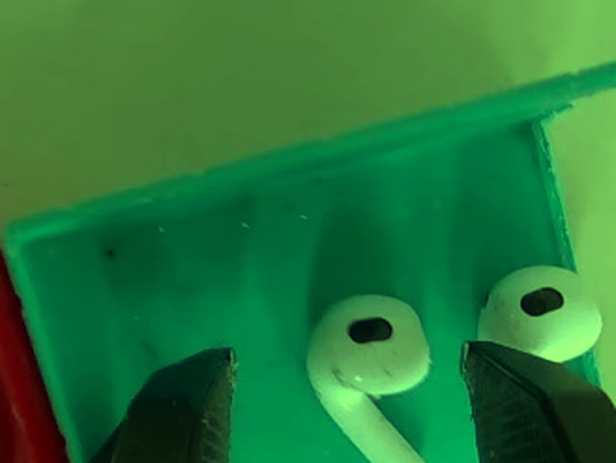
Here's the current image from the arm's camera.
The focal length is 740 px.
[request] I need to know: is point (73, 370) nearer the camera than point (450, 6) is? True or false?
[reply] true
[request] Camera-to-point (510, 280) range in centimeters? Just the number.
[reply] 11.3
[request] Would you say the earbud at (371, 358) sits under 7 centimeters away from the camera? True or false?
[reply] false
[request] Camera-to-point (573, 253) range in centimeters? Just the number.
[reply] 12.2
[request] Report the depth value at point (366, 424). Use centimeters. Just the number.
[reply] 10.9
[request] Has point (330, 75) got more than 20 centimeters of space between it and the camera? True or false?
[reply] false
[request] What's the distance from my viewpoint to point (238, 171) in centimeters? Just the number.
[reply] 9.5
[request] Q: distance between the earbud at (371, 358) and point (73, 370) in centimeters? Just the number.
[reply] 4.0
